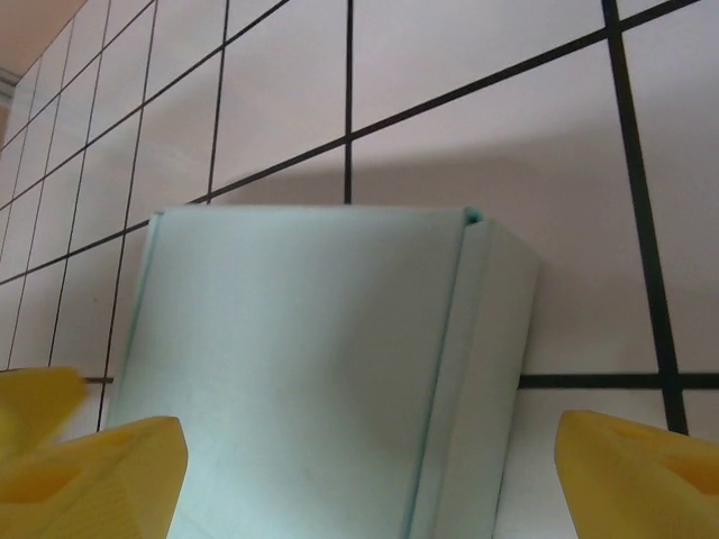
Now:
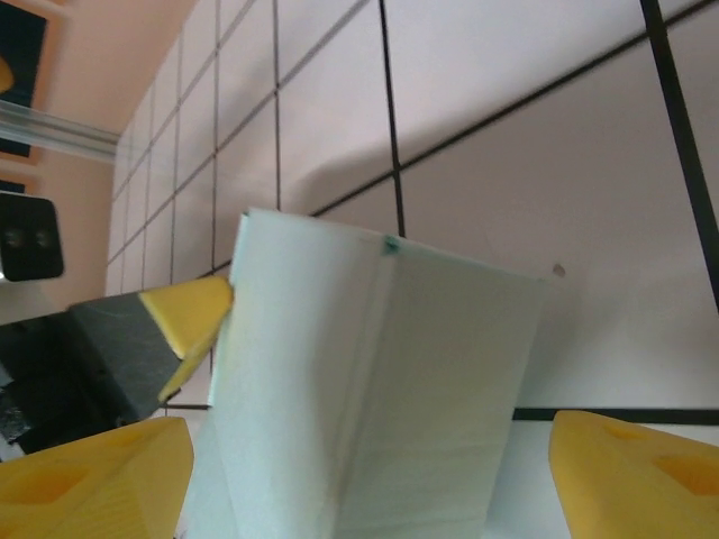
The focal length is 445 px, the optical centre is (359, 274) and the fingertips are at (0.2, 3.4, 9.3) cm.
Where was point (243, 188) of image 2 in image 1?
[169, 163]
